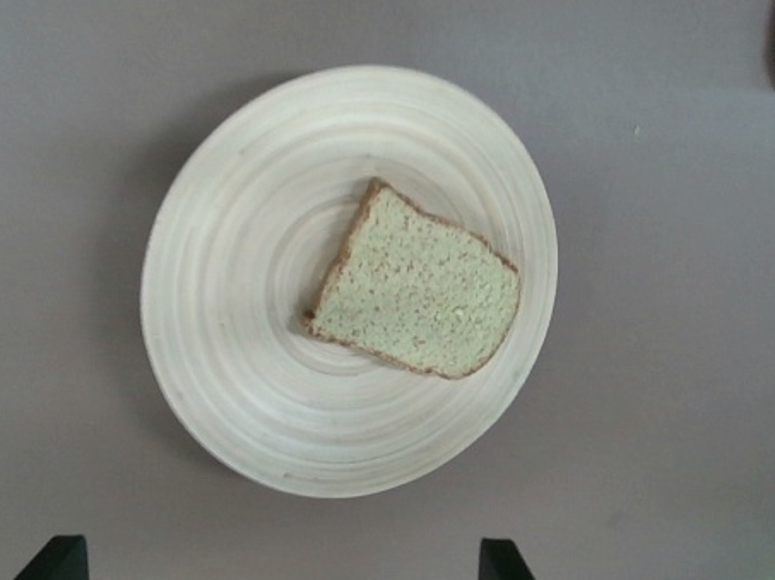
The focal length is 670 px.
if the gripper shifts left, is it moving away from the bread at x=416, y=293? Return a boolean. True
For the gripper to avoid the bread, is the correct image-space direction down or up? Down
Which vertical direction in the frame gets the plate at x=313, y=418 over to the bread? Up
